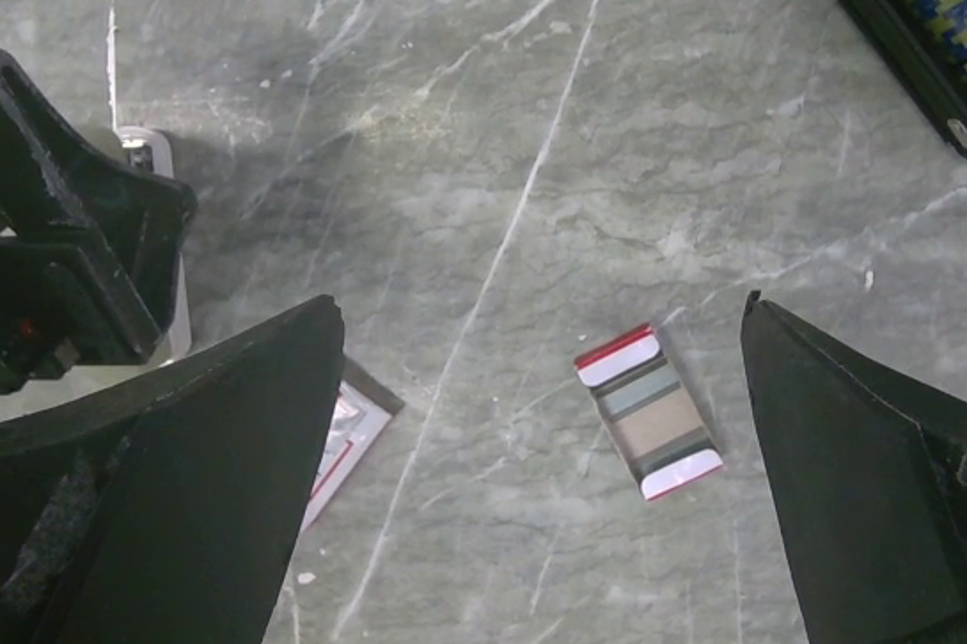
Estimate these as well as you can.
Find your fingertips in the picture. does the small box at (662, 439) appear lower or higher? lower
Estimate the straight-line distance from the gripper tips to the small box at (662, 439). roughly 18.2 centimeters
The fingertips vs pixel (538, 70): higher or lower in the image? lower
